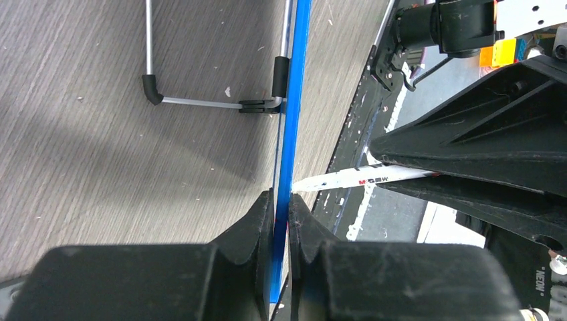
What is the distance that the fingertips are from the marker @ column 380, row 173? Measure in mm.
54
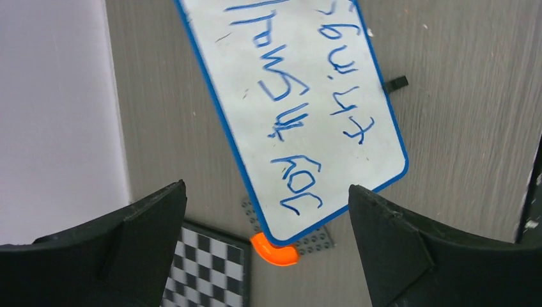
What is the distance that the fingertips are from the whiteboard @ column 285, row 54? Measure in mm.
187
